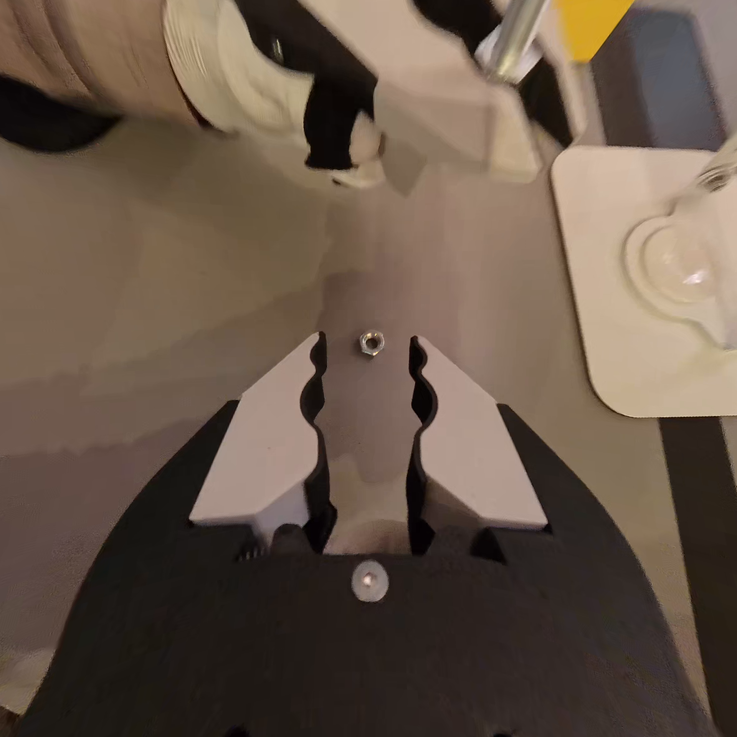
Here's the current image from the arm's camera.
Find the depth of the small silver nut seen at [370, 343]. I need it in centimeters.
21.8 cm.
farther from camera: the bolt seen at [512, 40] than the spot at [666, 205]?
No.
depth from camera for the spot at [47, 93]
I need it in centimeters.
22.1 cm.
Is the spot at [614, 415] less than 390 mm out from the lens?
Yes.
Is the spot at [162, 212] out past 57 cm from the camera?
No.
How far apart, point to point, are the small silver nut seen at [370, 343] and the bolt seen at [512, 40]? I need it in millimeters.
157 mm.
